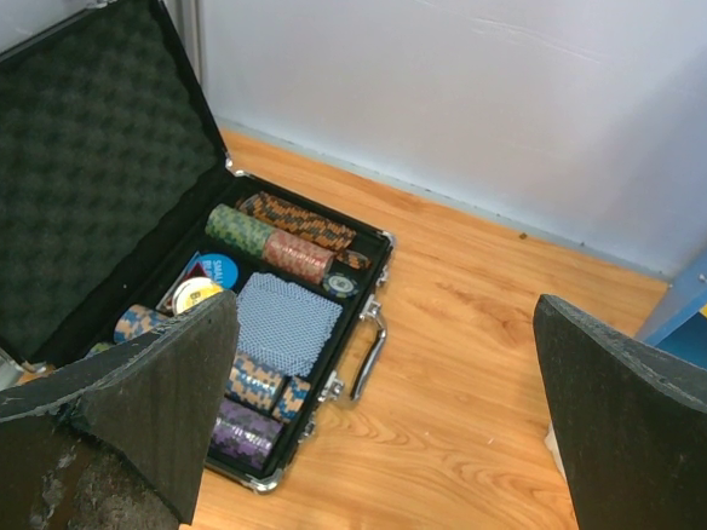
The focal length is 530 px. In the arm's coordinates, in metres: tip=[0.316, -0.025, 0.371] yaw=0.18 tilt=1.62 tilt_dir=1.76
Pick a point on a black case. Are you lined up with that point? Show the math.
Black case: at (38, 167)
Going straight down, the gripper lands: below the picture
Offset right in the picture ≈ -0.241 m
Offset up in the picture ≈ 0.231 m
Picture right, in the arm's axes = (cos(yaw), sin(yaw)) = (cos(0.18), sin(0.18)) = (0.984, 0.179)
Picture up, in the arm's axes = (-sin(yaw), cos(yaw)) = (-0.179, 0.984)
Move = offset right × picture right + offset up × picture up = -0.241 × (0.984, 0.179) + 0.231 × (-0.179, 0.984) = (-0.278, 0.184) m
New position = tip + move = (0.316, -0.025) + (-0.278, 0.184) = (0.038, 0.159) m
Length of the move = √((-0.278)² + 0.184²) = 0.333 m
Lined up (within 0.02 m)? 0.333 ≥ 0.02, so no
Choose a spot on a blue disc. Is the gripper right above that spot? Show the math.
Blue disc: at (219, 269)
Going straight down, the gripper lands: below the picture
Offset right in the picture ≈ -0.107 m
Offset up in the picture ≈ 0.254 m
Picture right, in the arm's axes = (cos(yaw), sin(yaw)) = (cos(0.18), sin(0.18)) = (0.984, 0.179)
Picture up, in the arm's axes = (-sin(yaw), cos(yaw)) = (-0.179, 0.984)
Move = offset right × picture right + offset up × picture up = -0.107 × (0.984, 0.179) + 0.254 × (-0.179, 0.984) = (-0.151, 0.231) m
New position = tip + move = (0.316, -0.025) + (-0.151, 0.231) = (0.165, 0.206) m
Length of the move = √((-0.151)² + 0.231²) = 0.276 m
Lined up (within 0.02 m)? 0.276 ≥ 0.02, so no
